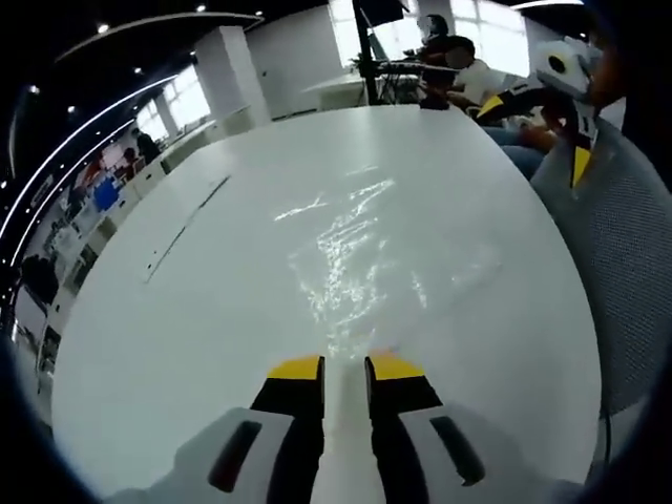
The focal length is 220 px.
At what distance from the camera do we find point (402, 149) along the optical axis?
0.360 meters

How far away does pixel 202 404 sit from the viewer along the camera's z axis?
5.31 inches

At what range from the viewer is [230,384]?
0.148m

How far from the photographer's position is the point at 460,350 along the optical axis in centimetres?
13.6

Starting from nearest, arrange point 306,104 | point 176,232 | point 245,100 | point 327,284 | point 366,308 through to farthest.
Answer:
point 366,308
point 327,284
point 176,232
point 245,100
point 306,104

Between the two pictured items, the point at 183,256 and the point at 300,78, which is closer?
the point at 183,256

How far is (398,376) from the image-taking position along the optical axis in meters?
0.084

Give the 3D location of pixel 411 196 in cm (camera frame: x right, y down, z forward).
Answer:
(8.6, -7.0, 26.2)

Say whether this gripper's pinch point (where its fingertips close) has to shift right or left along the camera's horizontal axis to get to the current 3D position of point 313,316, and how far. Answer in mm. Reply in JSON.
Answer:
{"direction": "left", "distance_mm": 22}

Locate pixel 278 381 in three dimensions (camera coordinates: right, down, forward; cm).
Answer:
(-2.6, 5.3, 7.8)

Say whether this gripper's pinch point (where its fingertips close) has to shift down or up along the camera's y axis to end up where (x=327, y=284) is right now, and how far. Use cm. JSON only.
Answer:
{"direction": "up", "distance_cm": 2.2}

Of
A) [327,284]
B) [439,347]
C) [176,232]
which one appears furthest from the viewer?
[176,232]

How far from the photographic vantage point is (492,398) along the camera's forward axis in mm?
104

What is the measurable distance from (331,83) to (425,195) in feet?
7.468

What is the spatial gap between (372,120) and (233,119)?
3.282 m

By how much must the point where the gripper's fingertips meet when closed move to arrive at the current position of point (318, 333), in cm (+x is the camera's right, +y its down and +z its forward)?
(-1.6, 1.4, 4.6)

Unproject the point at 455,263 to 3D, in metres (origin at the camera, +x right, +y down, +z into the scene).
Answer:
(0.104, 0.009, 0.187)

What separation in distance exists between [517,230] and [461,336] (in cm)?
14.7

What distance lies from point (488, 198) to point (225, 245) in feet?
1.164

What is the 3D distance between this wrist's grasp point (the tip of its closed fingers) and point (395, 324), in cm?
5.8

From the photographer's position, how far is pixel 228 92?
287.9 cm

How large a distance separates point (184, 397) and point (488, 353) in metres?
0.271

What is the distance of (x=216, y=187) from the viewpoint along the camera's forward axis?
430 mm

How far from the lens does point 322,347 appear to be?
16.2cm

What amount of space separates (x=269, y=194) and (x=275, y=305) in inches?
8.20

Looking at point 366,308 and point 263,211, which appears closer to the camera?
point 366,308
